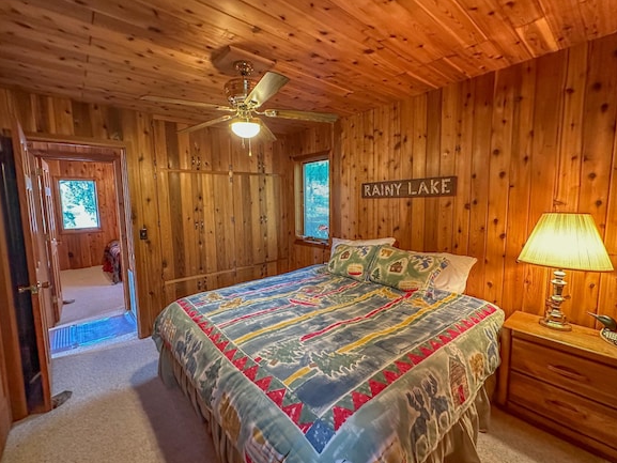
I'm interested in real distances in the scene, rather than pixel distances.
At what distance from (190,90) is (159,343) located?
6.70 feet

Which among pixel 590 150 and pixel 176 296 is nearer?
pixel 590 150

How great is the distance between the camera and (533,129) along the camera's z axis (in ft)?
7.35

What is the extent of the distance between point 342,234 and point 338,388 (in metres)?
2.53

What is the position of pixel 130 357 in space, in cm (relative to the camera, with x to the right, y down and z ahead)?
(-169, 120, 279)

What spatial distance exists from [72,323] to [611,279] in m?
5.18

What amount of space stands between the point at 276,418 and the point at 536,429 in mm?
1833

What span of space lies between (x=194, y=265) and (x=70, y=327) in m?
1.65

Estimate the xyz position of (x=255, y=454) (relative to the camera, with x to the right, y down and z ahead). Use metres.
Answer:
(-0.21, 0.85, 1.14)

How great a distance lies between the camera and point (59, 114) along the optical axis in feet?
8.46

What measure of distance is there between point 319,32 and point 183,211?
2.47 m

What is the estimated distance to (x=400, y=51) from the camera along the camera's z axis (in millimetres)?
1983

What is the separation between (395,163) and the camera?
10.1 ft

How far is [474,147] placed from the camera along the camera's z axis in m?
2.54

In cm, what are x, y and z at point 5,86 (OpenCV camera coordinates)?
(-238, -114, 226)

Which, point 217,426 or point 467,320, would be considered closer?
point 217,426

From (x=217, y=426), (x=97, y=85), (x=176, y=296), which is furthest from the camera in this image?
(x=176, y=296)

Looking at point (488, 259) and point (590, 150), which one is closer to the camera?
point (590, 150)

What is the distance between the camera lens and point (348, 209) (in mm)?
3576

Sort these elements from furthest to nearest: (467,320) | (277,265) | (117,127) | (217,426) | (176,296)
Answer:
(277,265)
(176,296)
(117,127)
(467,320)
(217,426)

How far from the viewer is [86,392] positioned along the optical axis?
2.28 metres

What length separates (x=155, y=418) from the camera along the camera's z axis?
202 cm

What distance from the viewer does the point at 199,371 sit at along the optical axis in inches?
61.8
